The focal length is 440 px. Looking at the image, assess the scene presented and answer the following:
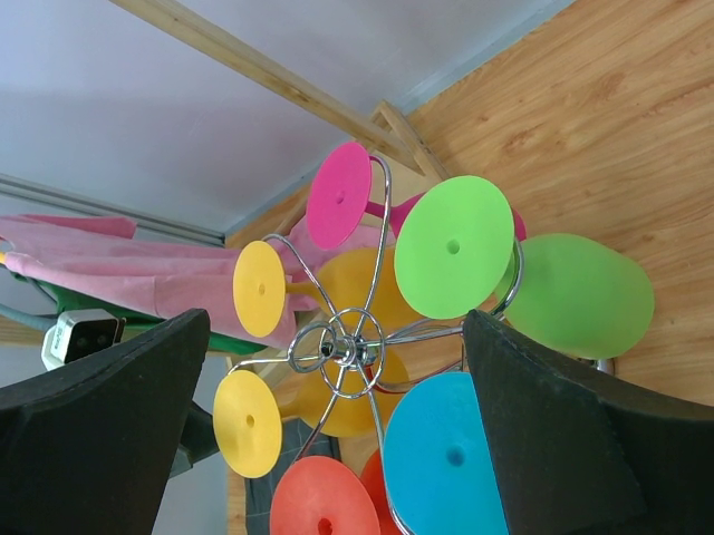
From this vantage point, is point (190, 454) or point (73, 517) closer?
point (73, 517)

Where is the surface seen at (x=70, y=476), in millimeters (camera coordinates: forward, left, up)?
(78, 51, -38)

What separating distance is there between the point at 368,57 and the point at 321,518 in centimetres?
62.6

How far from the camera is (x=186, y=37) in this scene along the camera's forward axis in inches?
15.81

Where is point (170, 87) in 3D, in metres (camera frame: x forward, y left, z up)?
(0.675, 0.288, 0.278)

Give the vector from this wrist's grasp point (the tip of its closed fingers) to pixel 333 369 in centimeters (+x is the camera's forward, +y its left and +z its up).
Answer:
(16.9, 0.9, -5.7)

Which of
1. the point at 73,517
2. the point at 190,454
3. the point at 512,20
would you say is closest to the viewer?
the point at 73,517

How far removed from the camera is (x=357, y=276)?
37.4cm

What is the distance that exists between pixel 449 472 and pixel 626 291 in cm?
17.1

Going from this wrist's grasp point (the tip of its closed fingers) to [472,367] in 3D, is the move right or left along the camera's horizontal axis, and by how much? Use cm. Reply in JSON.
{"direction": "right", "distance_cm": 4.6}

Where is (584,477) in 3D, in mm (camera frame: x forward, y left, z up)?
(75, -40, -37)

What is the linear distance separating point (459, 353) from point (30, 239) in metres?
0.577

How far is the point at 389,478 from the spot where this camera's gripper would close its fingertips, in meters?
0.103

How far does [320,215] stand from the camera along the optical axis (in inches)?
12.23

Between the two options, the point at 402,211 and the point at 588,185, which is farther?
the point at 588,185

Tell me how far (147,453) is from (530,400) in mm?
93

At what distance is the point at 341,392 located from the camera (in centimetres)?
27.7

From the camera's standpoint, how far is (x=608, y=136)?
499 mm

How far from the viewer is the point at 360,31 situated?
61.9 centimetres

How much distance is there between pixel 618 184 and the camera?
1.584 ft

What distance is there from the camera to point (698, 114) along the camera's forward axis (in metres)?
0.442

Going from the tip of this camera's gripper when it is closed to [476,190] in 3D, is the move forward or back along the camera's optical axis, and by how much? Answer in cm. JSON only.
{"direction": "forward", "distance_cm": 7.0}

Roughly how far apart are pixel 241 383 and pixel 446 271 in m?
0.182

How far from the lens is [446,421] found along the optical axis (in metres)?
0.203

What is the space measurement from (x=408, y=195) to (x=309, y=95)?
0.253m

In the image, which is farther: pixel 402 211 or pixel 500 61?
pixel 500 61

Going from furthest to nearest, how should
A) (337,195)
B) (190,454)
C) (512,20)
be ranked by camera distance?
(512,20) > (190,454) > (337,195)
